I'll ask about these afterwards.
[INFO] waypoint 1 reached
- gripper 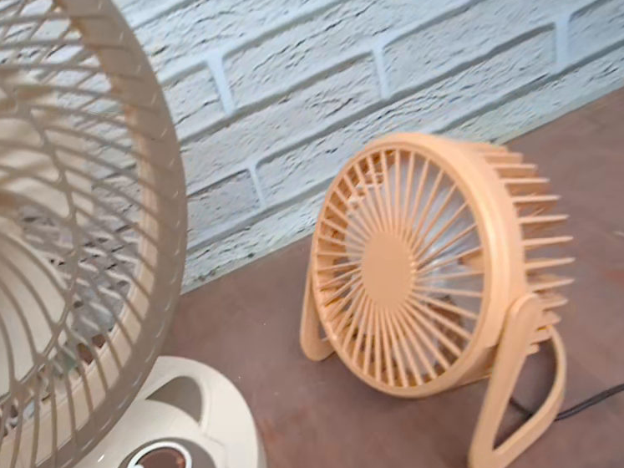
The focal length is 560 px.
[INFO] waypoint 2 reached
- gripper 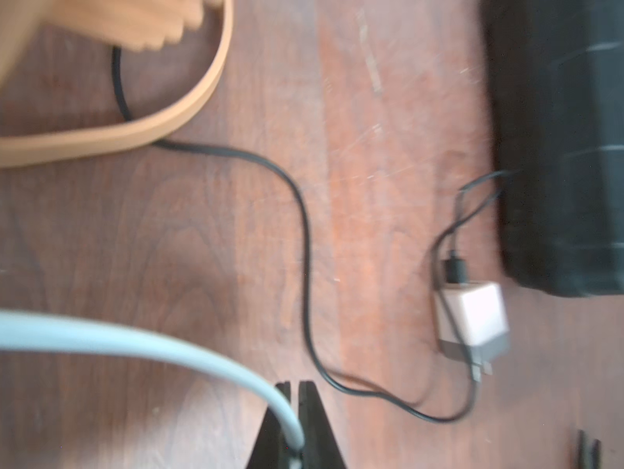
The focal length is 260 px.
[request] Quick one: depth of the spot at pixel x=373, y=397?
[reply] 6.3 in.
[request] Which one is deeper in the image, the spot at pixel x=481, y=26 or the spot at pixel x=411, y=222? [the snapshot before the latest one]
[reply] The spot at pixel x=481, y=26.
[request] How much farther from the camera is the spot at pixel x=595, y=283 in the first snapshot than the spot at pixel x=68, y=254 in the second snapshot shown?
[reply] 11.5 in.
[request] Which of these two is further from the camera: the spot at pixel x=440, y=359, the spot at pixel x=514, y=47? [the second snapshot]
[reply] The spot at pixel x=514, y=47.
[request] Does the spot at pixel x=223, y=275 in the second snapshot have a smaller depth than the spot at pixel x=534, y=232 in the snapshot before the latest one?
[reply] Yes.
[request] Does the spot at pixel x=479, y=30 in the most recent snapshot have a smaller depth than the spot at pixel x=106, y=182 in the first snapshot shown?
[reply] No.
